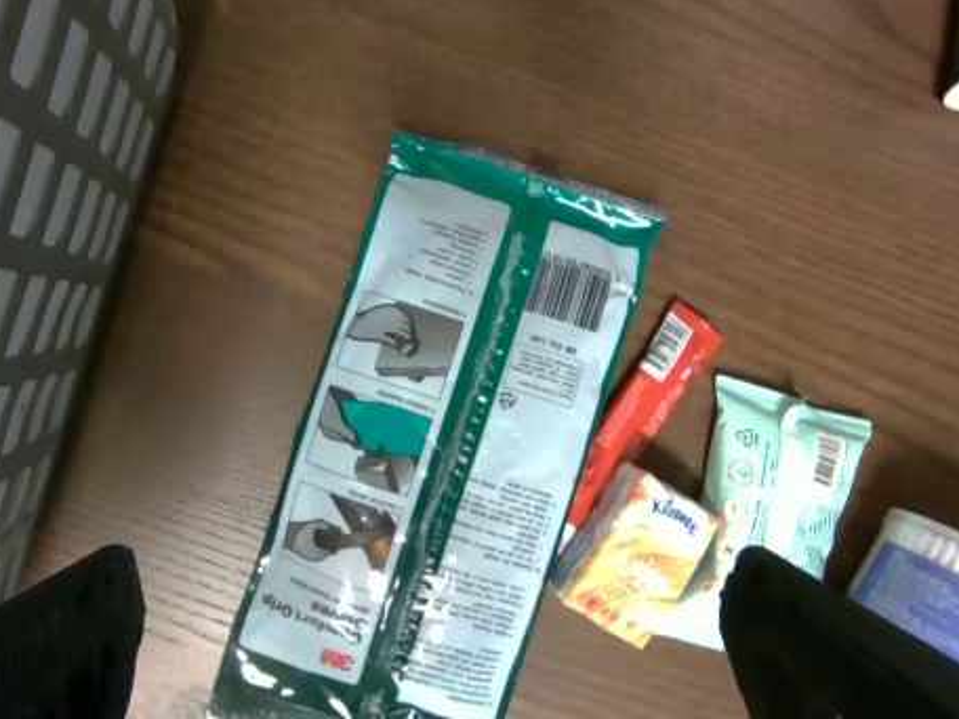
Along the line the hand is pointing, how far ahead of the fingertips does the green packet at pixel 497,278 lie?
23.5 cm.
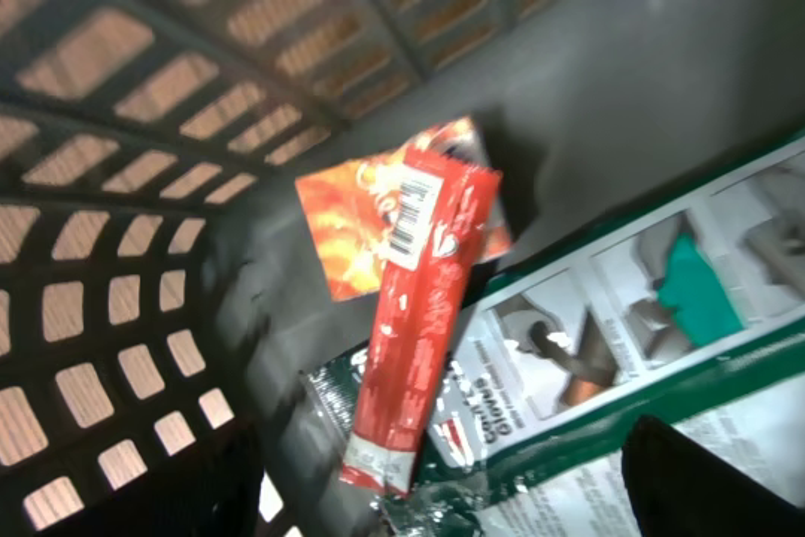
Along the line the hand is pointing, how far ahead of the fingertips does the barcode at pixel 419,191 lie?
8.8 cm.
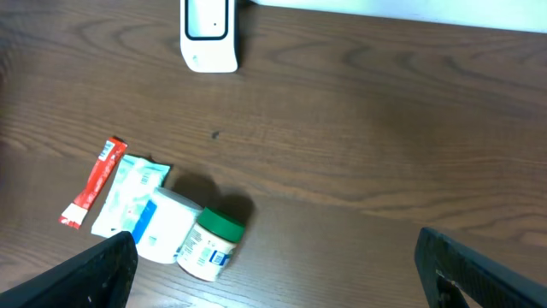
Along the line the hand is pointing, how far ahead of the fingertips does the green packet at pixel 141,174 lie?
31.5 cm.
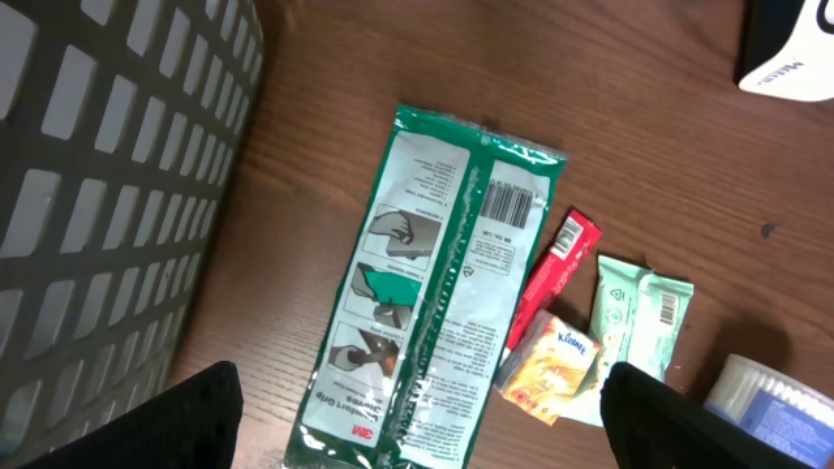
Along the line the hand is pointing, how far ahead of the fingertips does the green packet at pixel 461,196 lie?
23.5 cm.
